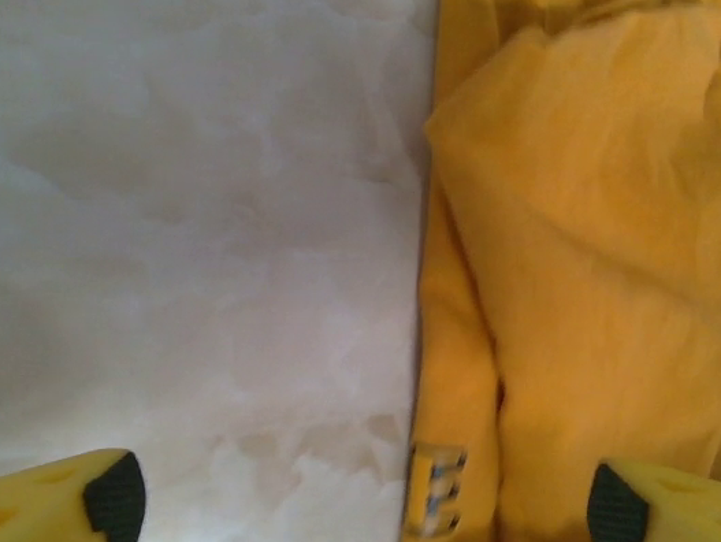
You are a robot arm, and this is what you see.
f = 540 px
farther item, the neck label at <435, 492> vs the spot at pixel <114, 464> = neck label at <435, 492>
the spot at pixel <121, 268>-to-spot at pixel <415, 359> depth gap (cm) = 4
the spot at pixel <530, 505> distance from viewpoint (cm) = 15
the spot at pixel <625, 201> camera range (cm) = 18
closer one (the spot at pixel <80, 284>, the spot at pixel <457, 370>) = spot at pixel <80, 284>
